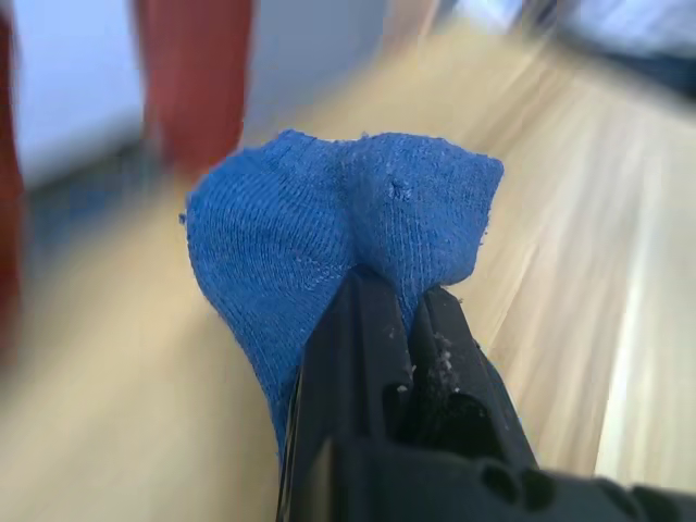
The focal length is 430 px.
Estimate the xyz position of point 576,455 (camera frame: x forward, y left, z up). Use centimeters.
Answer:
(19.5, -10.7, -8.9)

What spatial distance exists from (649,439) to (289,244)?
216mm

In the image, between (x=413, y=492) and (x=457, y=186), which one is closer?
(x=413, y=492)

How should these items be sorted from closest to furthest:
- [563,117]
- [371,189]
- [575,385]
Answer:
1. [371,189]
2. [575,385]
3. [563,117]

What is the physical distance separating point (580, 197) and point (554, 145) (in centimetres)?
6.2

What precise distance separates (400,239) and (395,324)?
0.02m

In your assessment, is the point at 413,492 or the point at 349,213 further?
the point at 349,213

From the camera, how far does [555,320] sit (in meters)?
0.24

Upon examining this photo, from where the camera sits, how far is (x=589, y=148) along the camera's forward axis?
35.6 cm

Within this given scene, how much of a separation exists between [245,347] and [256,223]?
0.092ft

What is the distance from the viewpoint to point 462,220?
0.09 meters

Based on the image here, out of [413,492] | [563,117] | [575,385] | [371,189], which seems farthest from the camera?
[563,117]

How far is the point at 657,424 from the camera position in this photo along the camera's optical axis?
214mm

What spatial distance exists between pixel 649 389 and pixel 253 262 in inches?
9.17

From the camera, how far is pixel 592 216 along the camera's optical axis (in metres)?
0.31

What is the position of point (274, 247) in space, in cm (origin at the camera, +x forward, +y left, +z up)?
(9.9, 1.6, 0.3)

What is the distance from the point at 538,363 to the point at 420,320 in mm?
180

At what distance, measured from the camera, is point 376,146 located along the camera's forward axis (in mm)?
102

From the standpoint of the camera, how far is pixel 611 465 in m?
0.20

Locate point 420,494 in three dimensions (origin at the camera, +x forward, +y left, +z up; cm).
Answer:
(4.9, -0.9, -2.7)

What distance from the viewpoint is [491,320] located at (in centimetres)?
24.6

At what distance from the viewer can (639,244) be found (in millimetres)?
293

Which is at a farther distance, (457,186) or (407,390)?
(457,186)
